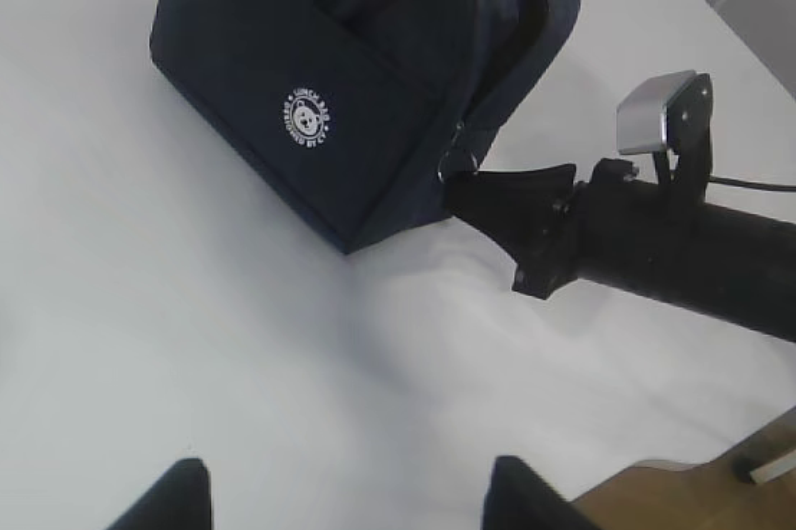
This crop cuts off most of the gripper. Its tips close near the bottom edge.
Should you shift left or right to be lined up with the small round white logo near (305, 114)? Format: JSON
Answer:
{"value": "left"}
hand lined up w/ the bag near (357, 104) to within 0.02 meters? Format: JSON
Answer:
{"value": false}
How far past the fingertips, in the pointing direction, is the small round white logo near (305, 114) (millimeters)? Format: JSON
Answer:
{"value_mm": 319}
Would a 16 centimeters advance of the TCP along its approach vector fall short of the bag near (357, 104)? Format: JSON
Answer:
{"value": true}
